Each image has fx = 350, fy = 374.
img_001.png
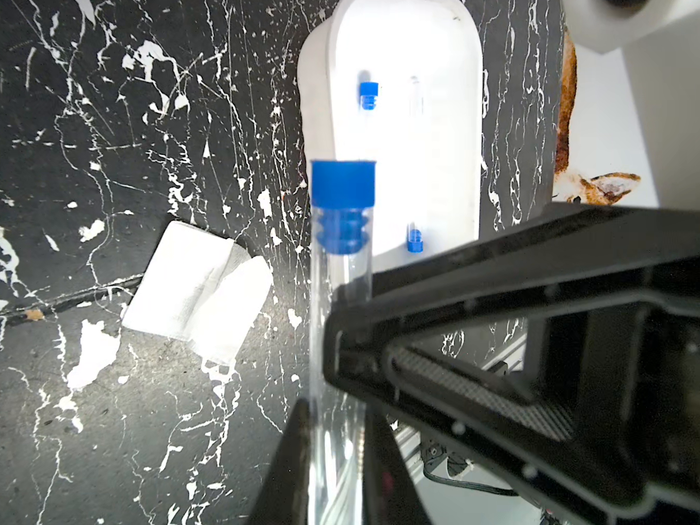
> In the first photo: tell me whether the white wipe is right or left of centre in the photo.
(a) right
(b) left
(b)
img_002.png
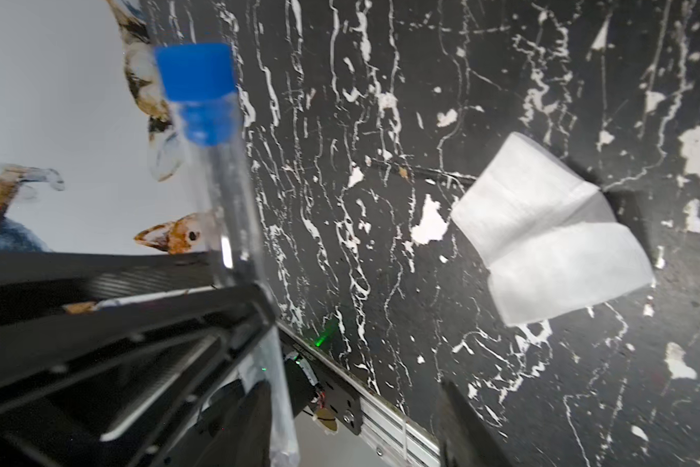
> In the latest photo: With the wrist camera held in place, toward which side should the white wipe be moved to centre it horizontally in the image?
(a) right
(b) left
(b)
